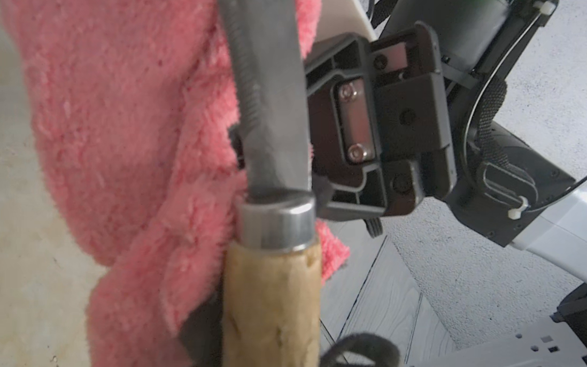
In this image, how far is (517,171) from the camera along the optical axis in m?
0.26

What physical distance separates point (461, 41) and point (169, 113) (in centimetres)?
17.7

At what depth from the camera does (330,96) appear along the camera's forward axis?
13.8 cm

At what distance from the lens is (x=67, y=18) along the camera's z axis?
0.239 ft

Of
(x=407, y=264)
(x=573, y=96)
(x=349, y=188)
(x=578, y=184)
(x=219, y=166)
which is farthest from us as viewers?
(x=407, y=264)

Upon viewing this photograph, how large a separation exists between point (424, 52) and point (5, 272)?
31.1 cm

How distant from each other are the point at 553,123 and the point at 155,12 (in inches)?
26.18

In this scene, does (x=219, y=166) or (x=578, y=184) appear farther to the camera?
(x=578, y=184)

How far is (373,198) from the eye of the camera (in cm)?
14.4

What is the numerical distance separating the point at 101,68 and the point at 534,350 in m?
0.45

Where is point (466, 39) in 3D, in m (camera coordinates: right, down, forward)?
(0.090, -0.071, 0.200)

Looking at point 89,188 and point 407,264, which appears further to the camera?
point 407,264

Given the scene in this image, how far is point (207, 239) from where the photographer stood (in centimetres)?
6.8

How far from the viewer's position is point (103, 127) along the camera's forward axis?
7.6 centimetres

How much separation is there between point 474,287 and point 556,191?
18.44 inches

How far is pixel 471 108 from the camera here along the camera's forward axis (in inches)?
8.70

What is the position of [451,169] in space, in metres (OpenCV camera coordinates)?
(0.060, -0.005, 0.145)

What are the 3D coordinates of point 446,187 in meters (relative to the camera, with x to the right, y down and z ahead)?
(0.058, 0.001, 0.146)

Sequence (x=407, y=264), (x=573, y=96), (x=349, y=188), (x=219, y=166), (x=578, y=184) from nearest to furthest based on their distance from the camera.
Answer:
(x=219, y=166) < (x=349, y=188) < (x=578, y=184) < (x=573, y=96) < (x=407, y=264)

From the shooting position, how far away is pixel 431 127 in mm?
141

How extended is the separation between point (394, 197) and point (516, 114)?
54.9 centimetres

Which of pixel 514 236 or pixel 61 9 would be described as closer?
pixel 61 9

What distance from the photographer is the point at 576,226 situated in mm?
286
